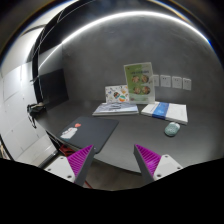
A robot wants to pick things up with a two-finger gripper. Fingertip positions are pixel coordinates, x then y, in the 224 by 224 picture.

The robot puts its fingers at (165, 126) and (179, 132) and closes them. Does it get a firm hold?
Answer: Yes

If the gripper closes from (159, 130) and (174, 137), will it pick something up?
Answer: No

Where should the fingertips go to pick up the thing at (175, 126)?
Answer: [[165, 126], [179, 133]]

